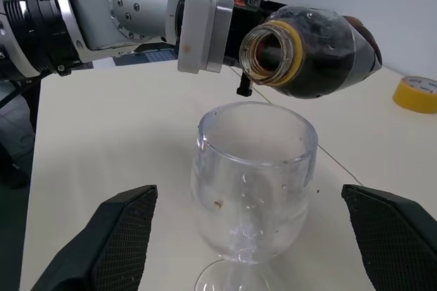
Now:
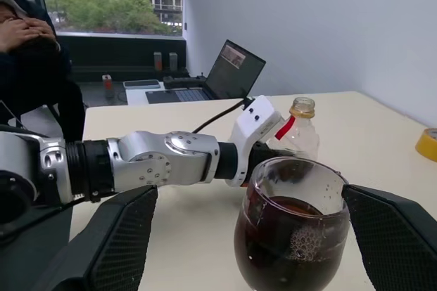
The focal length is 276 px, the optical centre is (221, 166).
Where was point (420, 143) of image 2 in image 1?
[397, 93]
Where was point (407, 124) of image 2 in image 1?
[385, 75]
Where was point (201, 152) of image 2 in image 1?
moved
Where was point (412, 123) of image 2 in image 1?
[390, 73]
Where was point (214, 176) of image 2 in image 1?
moved
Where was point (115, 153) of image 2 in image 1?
moved
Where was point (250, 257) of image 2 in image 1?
moved
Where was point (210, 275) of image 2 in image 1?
[181, 239]
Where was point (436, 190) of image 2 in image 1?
[412, 138]
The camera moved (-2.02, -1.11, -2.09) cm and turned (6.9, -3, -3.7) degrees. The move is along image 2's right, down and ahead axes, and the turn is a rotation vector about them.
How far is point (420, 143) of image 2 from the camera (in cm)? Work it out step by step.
Same point in image 1: (397, 93)
Lens distortion: small
Without the rotation = (397, 93) rotated by (-6.9, 3, 3.7) degrees = (417, 138)
Disparity in y = 138 − 143 = -5 px, too small to triangulate
Depth ≈ 55.6 cm
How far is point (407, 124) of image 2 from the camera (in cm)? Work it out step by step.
Same point in image 1: (385, 75)
Lens distortion: small
Without the rotation = (385, 75) rotated by (-6.9, 3, 3.7) degrees = (404, 119)
Disparity in y = 119 − 124 = -5 px, too small to triangulate
Depth ≈ 67.5 cm
